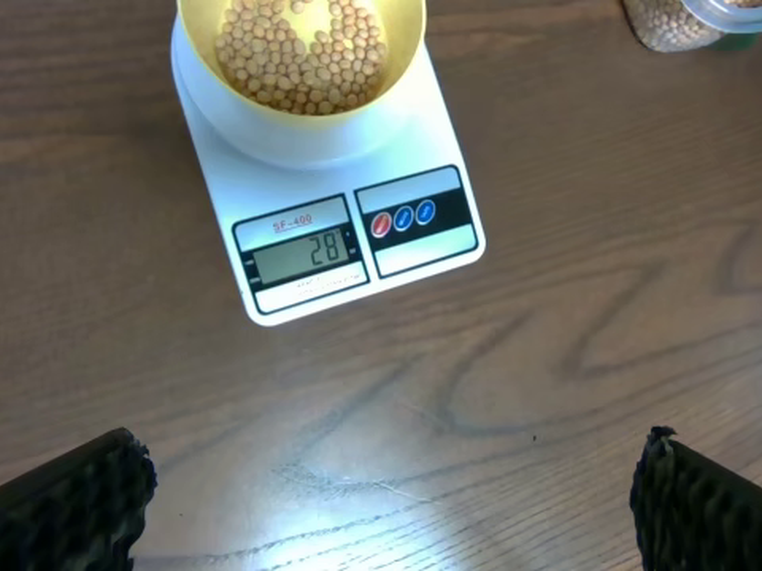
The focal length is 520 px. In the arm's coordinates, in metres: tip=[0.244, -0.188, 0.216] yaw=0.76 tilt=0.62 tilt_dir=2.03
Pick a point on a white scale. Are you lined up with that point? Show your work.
White scale: at (338, 232)
Spot straight below the gripper: (316, 389)
Gap right in the picture ≈ 0.008 m
Gap up in the picture ≈ 0.093 m
Picture right, in the arm's axes = (cos(yaw), sin(yaw)) = (cos(0.76), sin(0.76)) = (0.725, 0.689)
Picture up, in the arm's axes = (-sin(yaw), cos(yaw)) = (-0.689, 0.725)
Move = gap right · picture right + gap up · picture up = 0.008 · (0.725, 0.689) + 0.093 · (-0.689, 0.725) = (-0.058, 0.073) m
Goal = tip + move = (0.244, -0.188) + (-0.058, 0.073) = (0.186, -0.115) m
Length of the move = √((-0.058)² + 0.073²) = 0.093 m
Lined up (within 0.02 m)? 0.093 ≥ 0.02, so no
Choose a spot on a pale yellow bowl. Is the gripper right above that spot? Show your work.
Pale yellow bowl: at (205, 22)
Spot straight below the gripper: (316, 389)
Gap right in the picture ≈ -0.067 m
Gap up in the picture ≈ 0.186 m
Picture right, in the arm's axes = (cos(yaw), sin(yaw)) = (cos(0.76), sin(0.76)) = (0.725, 0.689)
Picture up, in the arm's axes = (-sin(yaw), cos(yaw)) = (-0.689, 0.725)
Move = gap right · picture right + gap up · picture up = -0.067 · (0.725, 0.689) + 0.186 · (-0.689, 0.725) = (-0.177, 0.089) m
Goal = tip + move = (0.244, -0.188) + (-0.177, 0.089) = (0.067, -0.099) m
Length of the move = √((-0.177)² + 0.089²) = 0.198 m
Lined up (within 0.02 m)? 0.198 ≥ 0.02, so no
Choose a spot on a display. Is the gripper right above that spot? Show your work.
Display: at (286, 260)
Spot straight below the gripper: (316, 389)
Gap right in the picture ≈ -0.022 m
Gap up in the picture ≈ 0.074 m
Picture right, in the arm's axes = (cos(yaw), sin(yaw)) = (cos(0.76), sin(0.76)) = (0.725, 0.689)
Picture up, in the arm's axes = (-sin(yaw), cos(yaw)) = (-0.689, 0.725)
Move = gap right · picture right + gap up · picture up = -0.022 · (0.725, 0.689) + 0.074 · (-0.689, 0.725) = (-0.067, 0.038) m
Goal = tip + move = (0.244, -0.188) + (-0.067, 0.038) = (0.177, -0.150) m
Length of the move = √((-0.067)² + 0.038²) = 0.077 m
Lined up (within 0.02 m)? 0.077 ≥ 0.02, so no
